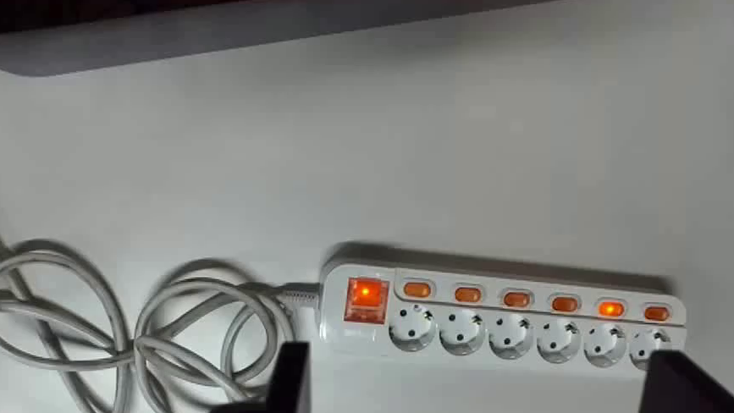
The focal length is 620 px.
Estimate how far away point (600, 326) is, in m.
0.530
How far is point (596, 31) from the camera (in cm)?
50.5
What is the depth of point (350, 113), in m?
0.491
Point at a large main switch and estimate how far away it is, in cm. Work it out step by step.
Location: (367, 299)
Edges: (364, 323), (368, 278)
Size in pixels = √((368 - 364)² + (323 - 278)²) = 45 px
True size ≈ 3.6 cm
Depth = focal length × true size / size in pixels = 620 × 3.6 / 45 = 49.6 cm
